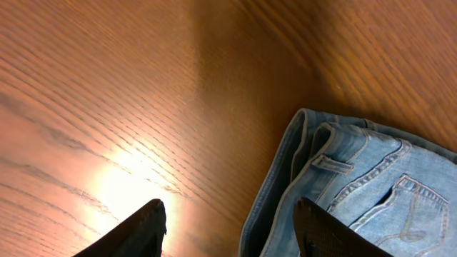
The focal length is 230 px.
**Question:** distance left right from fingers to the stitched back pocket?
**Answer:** right by 22cm

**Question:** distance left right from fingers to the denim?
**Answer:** right by 16cm

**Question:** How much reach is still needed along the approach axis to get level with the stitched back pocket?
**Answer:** 14cm

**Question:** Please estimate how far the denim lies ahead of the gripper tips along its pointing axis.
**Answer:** 13cm

